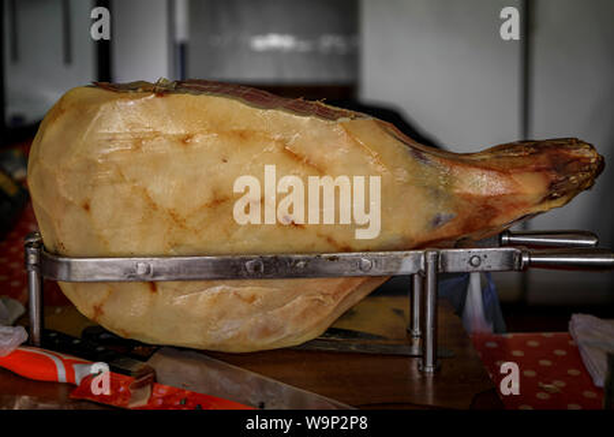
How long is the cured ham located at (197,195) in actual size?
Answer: 2.0 feet end to end.
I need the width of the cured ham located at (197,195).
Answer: Around 0.9 feet across.
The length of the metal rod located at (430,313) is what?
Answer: I'd say 0.5 feet.
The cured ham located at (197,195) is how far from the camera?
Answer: 3.9 feet or so.
